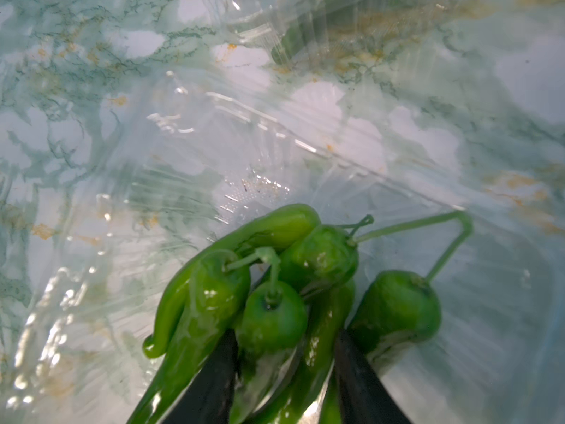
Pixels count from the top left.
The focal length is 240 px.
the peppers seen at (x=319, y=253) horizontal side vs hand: right
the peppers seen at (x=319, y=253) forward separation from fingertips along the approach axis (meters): 0.014
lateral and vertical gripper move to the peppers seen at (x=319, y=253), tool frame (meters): right: 0.016 / up: 0.030
